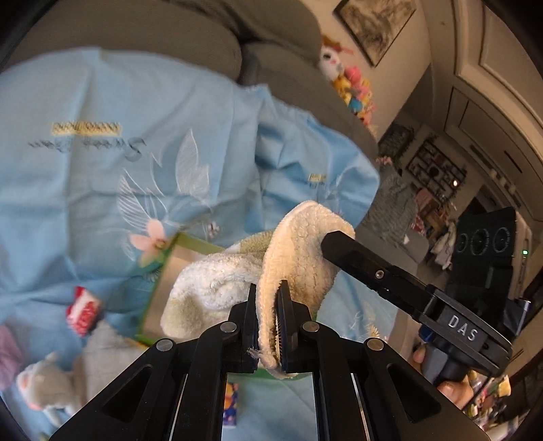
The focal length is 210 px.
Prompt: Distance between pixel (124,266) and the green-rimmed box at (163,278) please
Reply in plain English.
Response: Around 6.9 cm.

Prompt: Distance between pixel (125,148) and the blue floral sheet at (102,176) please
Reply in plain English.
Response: Around 4.8 cm.

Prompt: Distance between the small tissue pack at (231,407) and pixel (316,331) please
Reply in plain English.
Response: Around 25.4 cm.

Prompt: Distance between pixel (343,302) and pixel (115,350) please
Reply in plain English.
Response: Around 52.4 cm.

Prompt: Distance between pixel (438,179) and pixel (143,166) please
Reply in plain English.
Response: Around 500.1 cm.

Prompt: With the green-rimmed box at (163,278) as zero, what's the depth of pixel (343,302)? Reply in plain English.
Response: Pixel (343,302) sits 22.3 cm further back.

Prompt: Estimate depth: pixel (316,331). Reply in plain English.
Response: The depth is 7.4 cm.

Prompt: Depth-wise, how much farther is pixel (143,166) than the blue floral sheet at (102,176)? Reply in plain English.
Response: About 3.9 cm further away.

